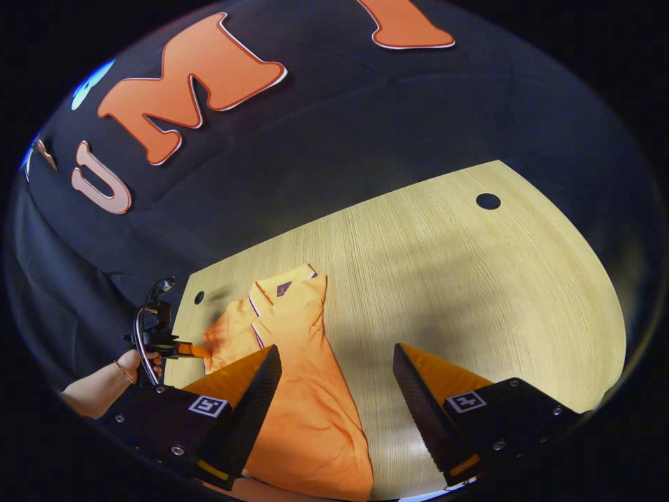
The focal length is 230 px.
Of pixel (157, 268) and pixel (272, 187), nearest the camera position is pixel (272, 187).
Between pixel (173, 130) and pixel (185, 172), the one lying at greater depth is pixel (185, 172).
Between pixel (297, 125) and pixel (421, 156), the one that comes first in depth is pixel (297, 125).
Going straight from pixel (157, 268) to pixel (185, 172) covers 51.2 cm.
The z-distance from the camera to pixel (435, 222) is 43.6 cm.
